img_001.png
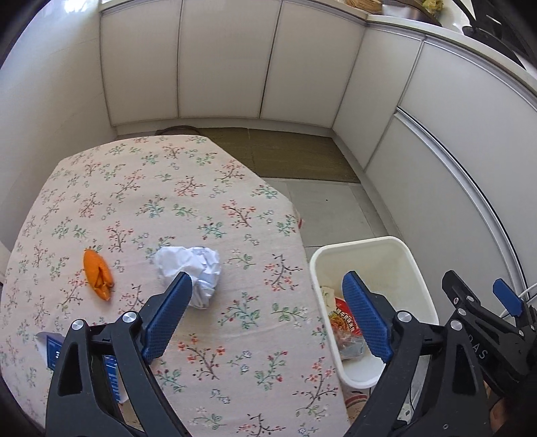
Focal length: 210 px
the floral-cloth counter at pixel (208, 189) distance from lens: 35.1 cm
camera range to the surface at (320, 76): 79.2 cm
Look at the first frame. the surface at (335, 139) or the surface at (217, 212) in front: the surface at (217, 212)
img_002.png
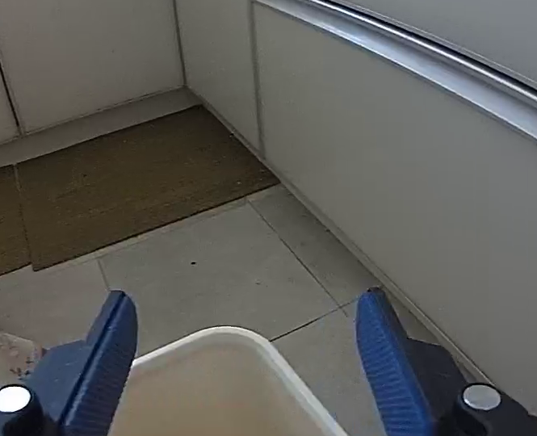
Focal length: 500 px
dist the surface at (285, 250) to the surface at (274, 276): 6.2 cm
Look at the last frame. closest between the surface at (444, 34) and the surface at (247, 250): the surface at (444, 34)
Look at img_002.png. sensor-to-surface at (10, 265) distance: 81.7 cm
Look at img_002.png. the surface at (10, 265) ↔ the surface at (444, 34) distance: 79.1 cm
